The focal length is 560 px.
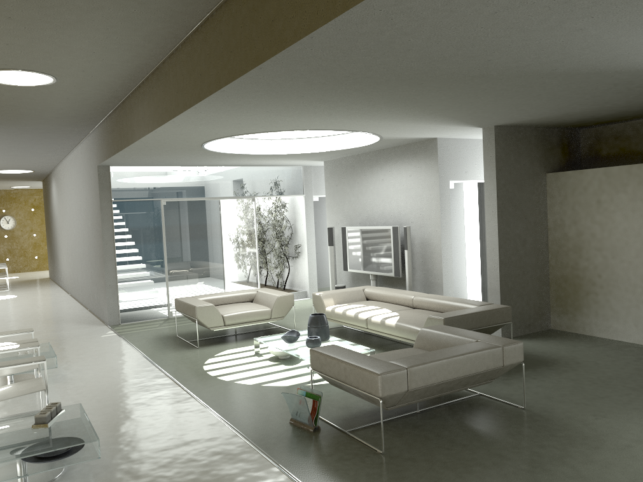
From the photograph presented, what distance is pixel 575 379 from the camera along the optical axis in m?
5.41

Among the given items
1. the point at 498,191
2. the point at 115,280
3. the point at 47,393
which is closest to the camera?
the point at 47,393

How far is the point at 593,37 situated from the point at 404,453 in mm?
2987

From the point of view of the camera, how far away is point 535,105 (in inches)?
227

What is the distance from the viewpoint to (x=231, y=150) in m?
8.53

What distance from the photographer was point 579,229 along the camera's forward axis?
23.5 ft

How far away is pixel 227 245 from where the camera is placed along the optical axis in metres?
10.5

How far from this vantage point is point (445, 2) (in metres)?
2.73

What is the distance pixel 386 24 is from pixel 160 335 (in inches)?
263

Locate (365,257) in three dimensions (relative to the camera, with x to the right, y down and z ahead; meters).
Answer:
(0.72, 0.28, 9.28)

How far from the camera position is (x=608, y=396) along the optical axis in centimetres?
490

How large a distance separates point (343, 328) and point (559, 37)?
566cm

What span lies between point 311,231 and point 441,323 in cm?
593

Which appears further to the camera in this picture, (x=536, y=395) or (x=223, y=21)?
(x=536, y=395)

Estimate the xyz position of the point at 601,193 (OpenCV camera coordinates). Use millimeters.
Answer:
(3418, -578, 6870)

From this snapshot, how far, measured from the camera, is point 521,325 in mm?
7339

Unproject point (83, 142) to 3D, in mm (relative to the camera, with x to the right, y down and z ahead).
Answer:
(-4444, -1848, 10548)

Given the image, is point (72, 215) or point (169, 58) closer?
point (169, 58)

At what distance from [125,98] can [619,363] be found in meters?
6.52

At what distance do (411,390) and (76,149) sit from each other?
31.8ft

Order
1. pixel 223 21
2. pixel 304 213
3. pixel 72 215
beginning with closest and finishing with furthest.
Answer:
pixel 223 21, pixel 304 213, pixel 72 215

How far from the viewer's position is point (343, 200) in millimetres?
10146

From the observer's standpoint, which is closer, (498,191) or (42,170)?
(498,191)
